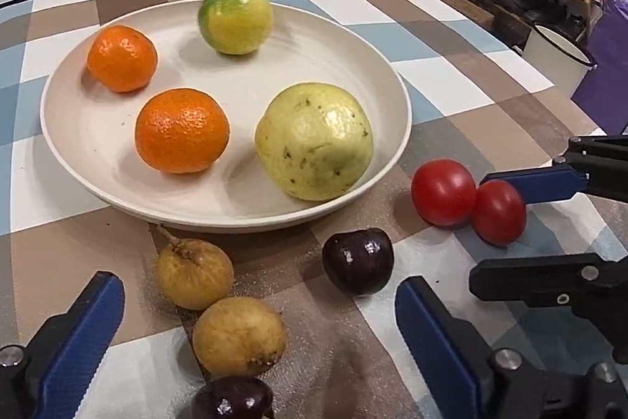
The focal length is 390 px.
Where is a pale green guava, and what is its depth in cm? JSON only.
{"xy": [314, 141], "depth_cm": 16.5}
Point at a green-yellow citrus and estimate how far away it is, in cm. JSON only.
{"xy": [235, 19], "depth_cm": 25.2}
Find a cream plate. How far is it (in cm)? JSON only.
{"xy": [206, 74], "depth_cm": 27.0}
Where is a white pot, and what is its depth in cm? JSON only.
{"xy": [557, 55], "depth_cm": 99.9}
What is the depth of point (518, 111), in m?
0.298
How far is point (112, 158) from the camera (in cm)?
21.5
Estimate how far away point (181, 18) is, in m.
0.305
